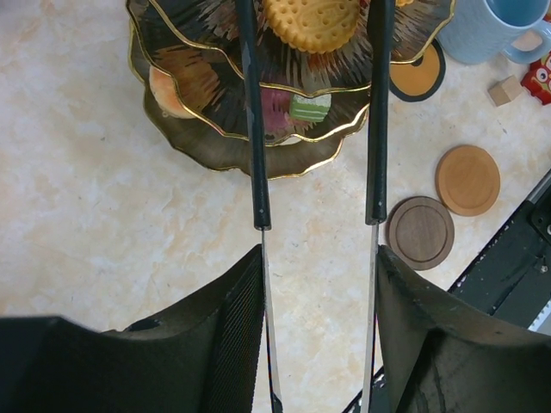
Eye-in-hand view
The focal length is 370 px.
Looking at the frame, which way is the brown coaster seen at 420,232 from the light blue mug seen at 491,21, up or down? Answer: Down.
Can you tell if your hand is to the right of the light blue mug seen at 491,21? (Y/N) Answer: N.
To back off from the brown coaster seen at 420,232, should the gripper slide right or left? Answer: Left.
